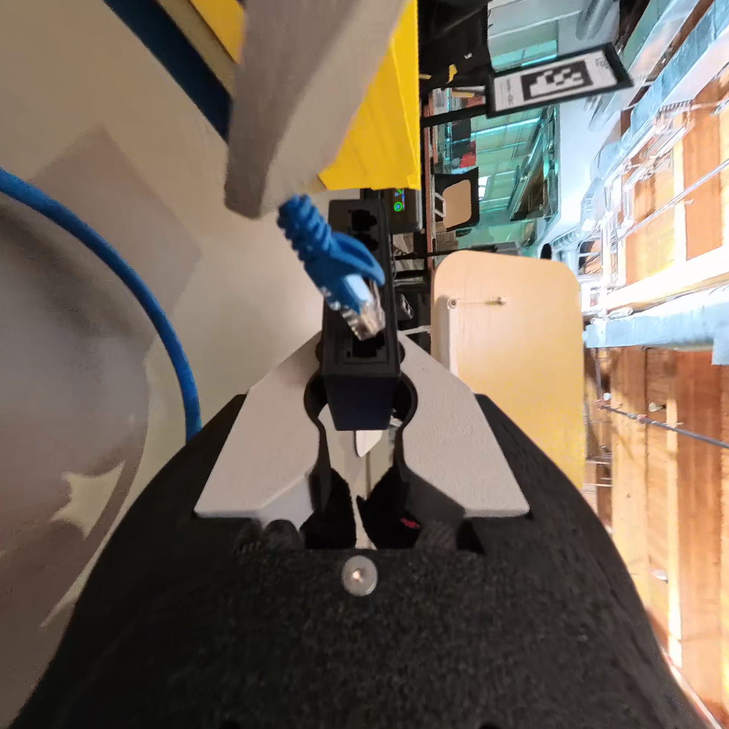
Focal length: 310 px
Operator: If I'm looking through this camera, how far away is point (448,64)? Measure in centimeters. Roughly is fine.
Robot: About 106 centimeters.
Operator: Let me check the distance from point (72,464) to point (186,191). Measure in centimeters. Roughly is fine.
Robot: About 14 centimeters.
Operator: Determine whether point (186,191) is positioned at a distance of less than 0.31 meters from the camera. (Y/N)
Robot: Y.
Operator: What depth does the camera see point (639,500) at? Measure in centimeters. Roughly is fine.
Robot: About 437 centimeters.
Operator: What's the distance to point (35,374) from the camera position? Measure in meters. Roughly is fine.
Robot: About 0.10 meters.
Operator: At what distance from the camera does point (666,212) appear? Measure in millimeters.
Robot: About 3887 millimeters.
